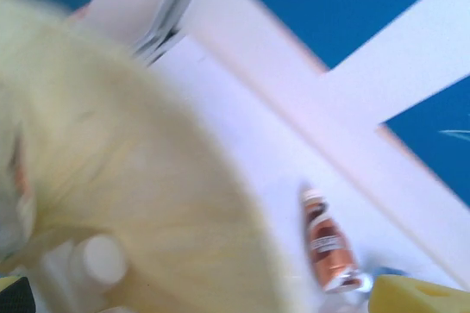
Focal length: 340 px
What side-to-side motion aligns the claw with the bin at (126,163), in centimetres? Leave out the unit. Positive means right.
-4.0
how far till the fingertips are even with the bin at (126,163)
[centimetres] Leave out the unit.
10.2
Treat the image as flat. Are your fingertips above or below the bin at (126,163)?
below
